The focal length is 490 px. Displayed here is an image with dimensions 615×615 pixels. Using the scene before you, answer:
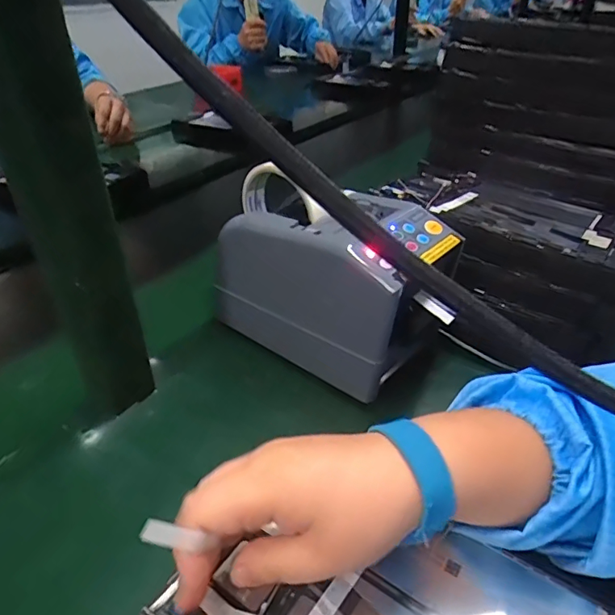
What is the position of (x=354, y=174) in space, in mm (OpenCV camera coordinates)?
(104, -292, 1073)

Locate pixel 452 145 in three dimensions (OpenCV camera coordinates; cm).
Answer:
(19.0, -21.3, 64.1)

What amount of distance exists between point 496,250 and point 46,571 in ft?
1.325

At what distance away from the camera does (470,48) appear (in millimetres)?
601

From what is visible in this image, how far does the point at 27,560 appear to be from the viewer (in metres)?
0.294

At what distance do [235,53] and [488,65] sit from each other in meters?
1.443

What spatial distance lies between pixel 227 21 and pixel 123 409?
178.0cm

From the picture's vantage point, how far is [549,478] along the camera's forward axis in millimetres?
255

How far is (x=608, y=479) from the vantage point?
24.2cm

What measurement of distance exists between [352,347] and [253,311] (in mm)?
113

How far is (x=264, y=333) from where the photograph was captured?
447 millimetres

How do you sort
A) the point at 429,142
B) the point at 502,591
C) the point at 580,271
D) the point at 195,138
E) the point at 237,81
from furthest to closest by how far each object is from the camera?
the point at 237,81
the point at 195,138
the point at 429,142
the point at 580,271
the point at 502,591

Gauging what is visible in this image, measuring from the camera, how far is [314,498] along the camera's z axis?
8.28 inches

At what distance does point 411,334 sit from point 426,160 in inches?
14.63

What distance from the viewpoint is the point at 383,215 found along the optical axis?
1.347ft

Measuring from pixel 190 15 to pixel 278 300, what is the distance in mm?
1793

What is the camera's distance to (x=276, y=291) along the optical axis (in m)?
0.413

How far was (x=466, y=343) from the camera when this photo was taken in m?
0.452

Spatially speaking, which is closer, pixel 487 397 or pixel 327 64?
pixel 487 397

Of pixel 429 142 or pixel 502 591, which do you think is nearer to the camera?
pixel 502 591

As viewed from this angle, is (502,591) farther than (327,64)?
No

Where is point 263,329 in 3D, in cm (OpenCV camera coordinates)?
(-4.0, 2.0, 44.5)

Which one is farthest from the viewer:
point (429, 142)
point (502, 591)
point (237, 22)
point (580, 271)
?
point (237, 22)
